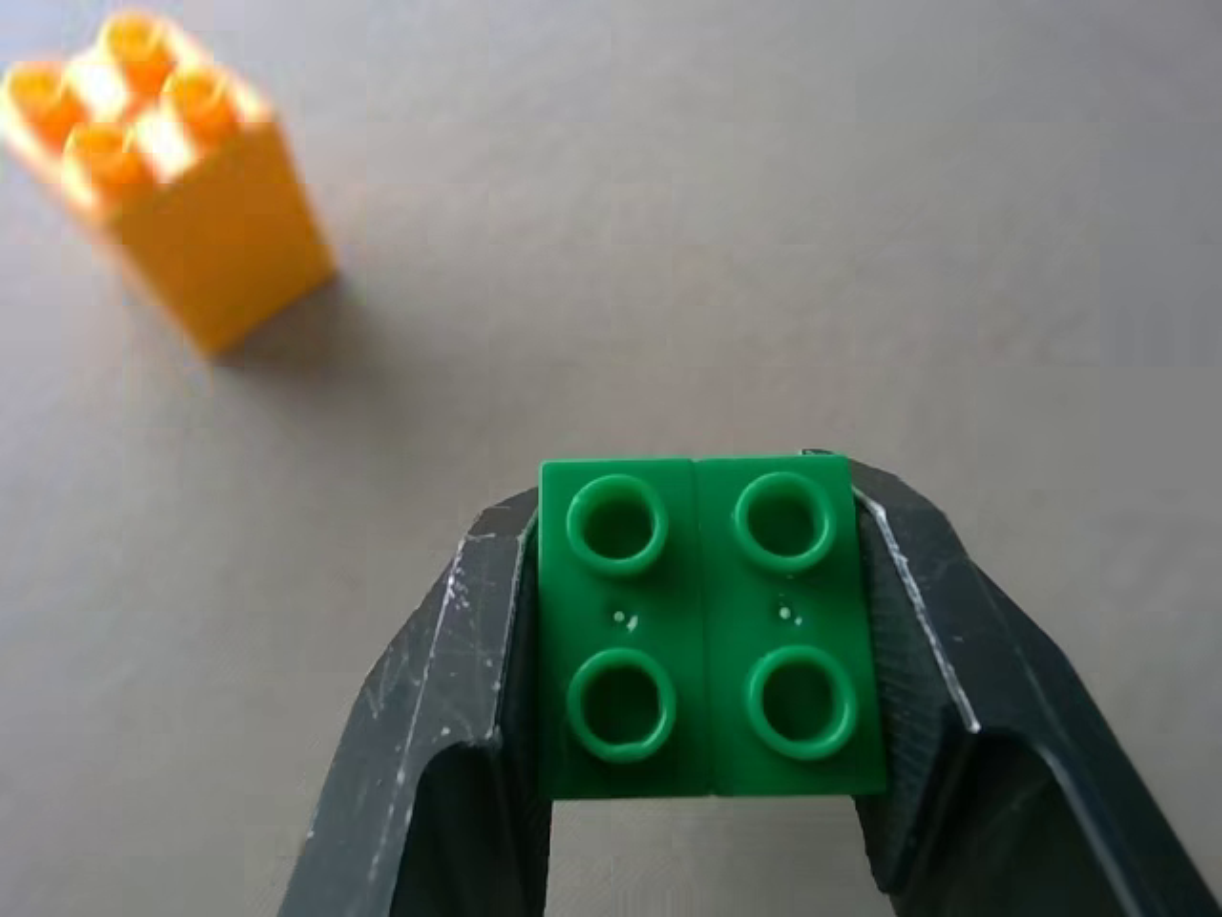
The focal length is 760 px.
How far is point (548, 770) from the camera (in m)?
0.07
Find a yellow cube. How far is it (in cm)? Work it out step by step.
Location: (163, 151)
Endpoints: (100, 238), (255, 93)
Apparent size = √((255 - 100)² + (238 - 93)²) = 212 px
Real size ≈ 3.5 cm
Depth = focal length · real size / apparent size = 760 · 3.5 / 212 = 12.5 cm
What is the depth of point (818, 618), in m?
0.07
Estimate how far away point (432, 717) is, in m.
0.06
